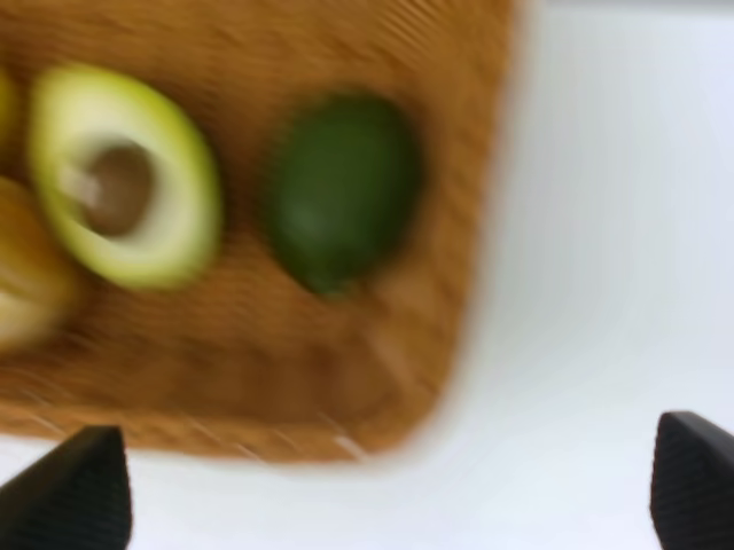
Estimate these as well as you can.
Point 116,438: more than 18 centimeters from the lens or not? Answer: no
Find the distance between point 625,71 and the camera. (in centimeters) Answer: 33.5 centimeters
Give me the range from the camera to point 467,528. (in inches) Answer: 12.6 inches
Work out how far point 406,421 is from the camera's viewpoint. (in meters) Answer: 0.248 meters
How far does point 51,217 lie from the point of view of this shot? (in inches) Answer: 11.2 inches
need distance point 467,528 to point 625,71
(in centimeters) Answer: 22.9 centimeters
